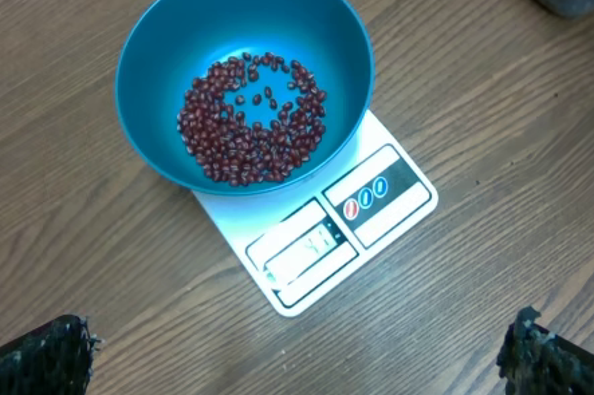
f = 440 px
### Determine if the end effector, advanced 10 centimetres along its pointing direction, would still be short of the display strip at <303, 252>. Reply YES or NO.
YES.

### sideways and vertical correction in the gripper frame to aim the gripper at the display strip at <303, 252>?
0.1 centimetres to the right; 11.6 centimetres down.

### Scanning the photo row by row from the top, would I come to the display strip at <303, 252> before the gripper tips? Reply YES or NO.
YES.

